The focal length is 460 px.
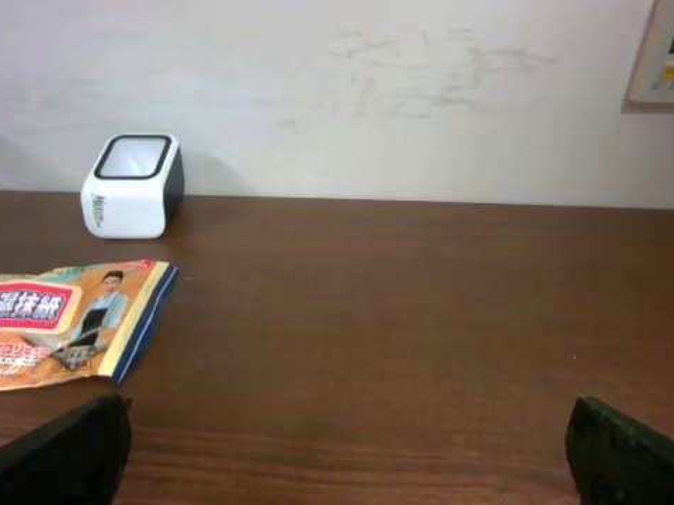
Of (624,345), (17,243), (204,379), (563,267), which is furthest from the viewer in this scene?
(17,243)

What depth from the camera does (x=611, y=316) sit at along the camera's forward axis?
40.4 cm

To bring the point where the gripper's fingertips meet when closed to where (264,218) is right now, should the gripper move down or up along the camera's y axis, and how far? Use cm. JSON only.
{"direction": "up", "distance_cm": 7.8}

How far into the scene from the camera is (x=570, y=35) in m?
0.519

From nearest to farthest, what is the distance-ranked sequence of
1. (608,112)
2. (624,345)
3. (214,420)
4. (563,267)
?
(214,420) < (624,345) < (563,267) < (608,112)

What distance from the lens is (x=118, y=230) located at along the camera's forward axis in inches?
20.25

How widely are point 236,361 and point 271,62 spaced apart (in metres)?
0.373

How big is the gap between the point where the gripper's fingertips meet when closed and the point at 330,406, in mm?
229

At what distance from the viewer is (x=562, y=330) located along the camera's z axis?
38.5cm

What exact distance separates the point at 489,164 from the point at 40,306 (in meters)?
0.524

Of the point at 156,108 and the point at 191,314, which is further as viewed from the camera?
the point at 156,108

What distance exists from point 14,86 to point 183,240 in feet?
1.027

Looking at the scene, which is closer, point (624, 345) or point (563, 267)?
point (624, 345)

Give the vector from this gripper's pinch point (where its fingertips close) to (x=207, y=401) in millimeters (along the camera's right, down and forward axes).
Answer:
(-91, 68, 220)

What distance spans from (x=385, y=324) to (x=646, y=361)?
20.8cm

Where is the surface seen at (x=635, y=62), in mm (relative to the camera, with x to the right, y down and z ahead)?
(356, -227, 529)

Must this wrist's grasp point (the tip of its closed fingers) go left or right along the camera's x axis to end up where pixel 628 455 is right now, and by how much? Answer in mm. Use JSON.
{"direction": "right", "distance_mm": 46}

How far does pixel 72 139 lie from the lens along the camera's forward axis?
2.017 feet

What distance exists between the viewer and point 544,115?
566mm

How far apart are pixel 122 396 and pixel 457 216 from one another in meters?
0.430

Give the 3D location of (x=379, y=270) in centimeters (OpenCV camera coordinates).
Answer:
(4.4, 1.8, 47.1)

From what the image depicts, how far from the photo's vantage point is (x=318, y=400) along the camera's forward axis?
31.8 cm

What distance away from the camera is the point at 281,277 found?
0.455m

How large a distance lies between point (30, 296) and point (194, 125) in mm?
317

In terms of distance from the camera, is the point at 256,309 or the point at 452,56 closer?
the point at 256,309

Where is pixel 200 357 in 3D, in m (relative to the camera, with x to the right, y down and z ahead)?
(-0.106, 0.081, 0.354)

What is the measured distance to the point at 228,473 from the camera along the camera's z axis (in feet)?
0.879
